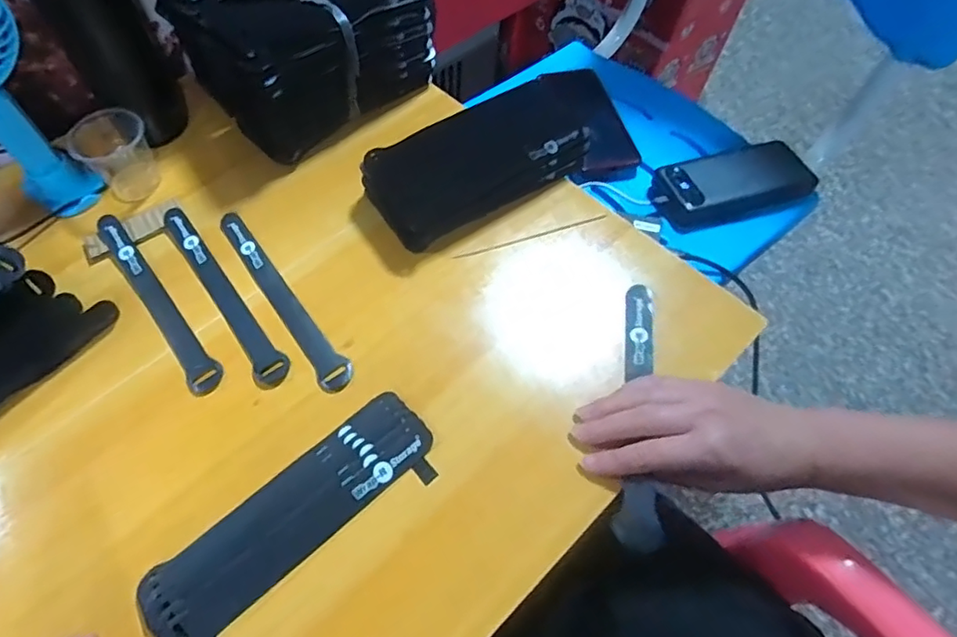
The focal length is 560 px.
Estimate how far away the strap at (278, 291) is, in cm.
45.6
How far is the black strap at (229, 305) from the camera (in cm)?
45.6
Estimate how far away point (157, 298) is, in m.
0.45
